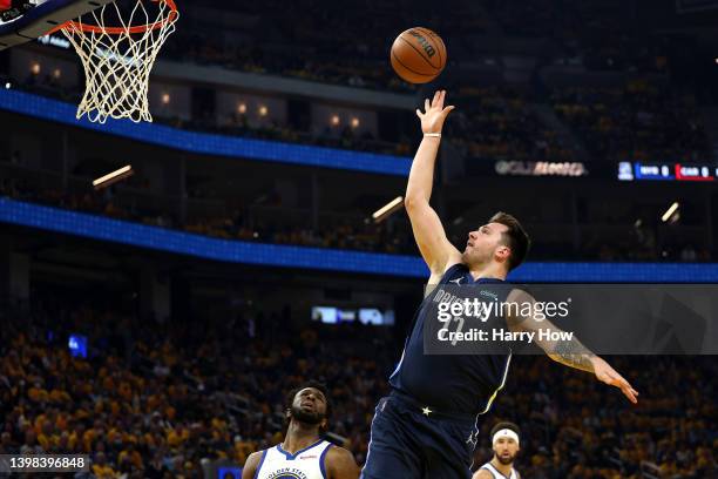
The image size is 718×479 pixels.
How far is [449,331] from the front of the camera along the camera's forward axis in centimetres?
552

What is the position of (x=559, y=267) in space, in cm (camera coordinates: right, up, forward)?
(593, -82, 3491)

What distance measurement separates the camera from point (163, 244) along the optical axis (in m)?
30.9

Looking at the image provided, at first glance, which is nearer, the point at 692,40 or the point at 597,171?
the point at 597,171

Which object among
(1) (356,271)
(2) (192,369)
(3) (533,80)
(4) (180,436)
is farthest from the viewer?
(3) (533,80)

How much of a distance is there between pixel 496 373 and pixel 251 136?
2903 cm

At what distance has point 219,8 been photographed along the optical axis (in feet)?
139

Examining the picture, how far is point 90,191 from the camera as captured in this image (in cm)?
3056

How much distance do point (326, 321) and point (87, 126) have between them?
35.7 feet

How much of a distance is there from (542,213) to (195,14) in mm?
14174

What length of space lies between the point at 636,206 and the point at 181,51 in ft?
53.0

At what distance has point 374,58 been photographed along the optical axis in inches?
1606

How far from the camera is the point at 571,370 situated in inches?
1309

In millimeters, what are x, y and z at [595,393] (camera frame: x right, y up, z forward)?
(6260, -4085, 31203)

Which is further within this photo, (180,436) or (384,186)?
(384,186)

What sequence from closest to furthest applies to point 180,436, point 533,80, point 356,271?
point 180,436 < point 356,271 < point 533,80

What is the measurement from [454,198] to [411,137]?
8.27 ft

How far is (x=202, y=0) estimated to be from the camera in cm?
4219

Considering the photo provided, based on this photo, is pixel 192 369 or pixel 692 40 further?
pixel 692 40

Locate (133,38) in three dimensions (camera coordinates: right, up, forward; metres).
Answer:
(-2.65, 2.36, 13.84)

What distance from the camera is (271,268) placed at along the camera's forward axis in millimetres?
33438

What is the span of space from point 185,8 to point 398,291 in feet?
42.1

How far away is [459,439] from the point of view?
5.57 metres
